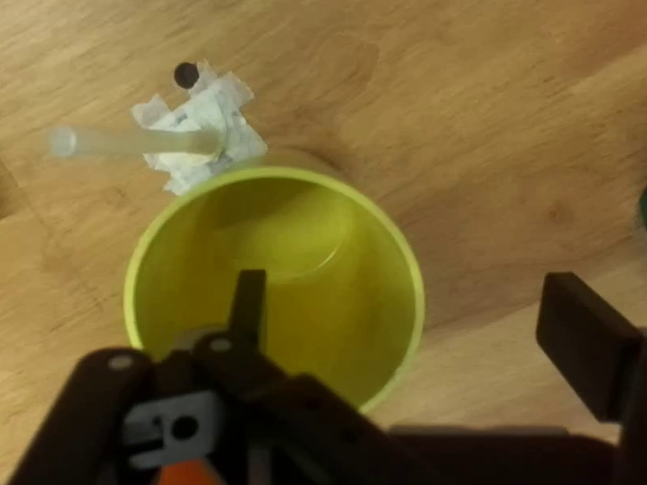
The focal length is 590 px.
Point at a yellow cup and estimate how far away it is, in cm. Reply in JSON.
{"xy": [275, 217], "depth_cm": 22.9}
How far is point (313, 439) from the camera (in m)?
0.085
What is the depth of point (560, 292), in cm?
15.3
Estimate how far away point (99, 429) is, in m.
0.093
